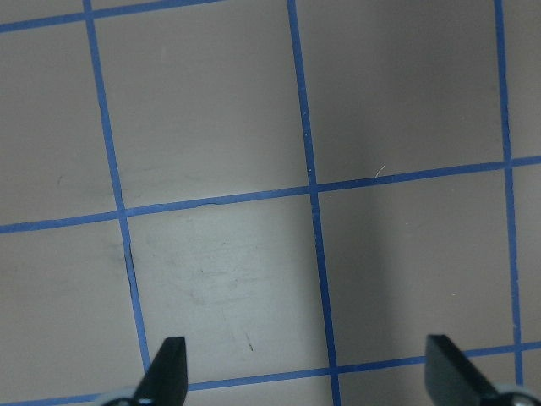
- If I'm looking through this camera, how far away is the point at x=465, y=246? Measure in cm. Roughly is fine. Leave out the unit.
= 49
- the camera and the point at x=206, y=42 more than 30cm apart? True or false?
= true
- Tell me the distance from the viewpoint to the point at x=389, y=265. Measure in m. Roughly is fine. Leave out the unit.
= 0.49
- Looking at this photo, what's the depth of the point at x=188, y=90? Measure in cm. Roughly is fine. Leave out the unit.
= 47
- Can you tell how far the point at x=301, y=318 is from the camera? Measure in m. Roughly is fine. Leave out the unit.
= 0.50
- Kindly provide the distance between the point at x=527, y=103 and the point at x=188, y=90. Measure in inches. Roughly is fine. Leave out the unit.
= 16
